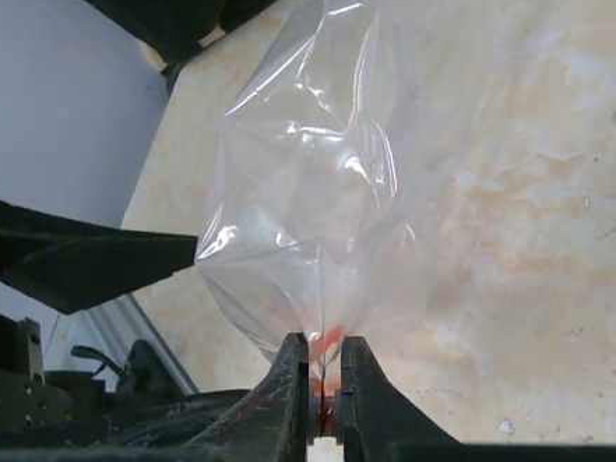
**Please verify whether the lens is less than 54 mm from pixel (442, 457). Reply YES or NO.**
YES

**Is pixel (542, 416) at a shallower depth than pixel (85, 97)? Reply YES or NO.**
YES

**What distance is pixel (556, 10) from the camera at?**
315 mm

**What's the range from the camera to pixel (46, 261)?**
224 mm

